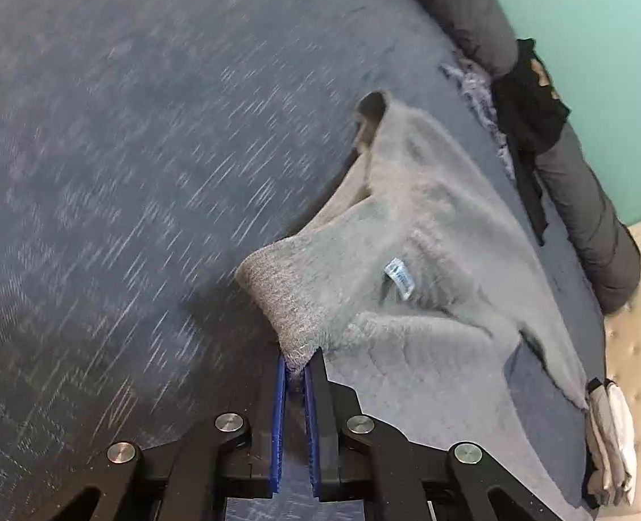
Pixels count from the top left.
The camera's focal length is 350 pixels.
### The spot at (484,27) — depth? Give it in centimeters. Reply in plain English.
The spot at (484,27) has a depth from the camera of 66.0 cm.

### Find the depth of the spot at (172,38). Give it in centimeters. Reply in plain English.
Measured from the camera, the spot at (172,38) is 19.2 cm away.

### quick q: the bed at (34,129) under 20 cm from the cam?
yes

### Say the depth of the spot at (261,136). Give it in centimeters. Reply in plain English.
By my estimate, the spot at (261,136) is 22.5 cm from the camera.

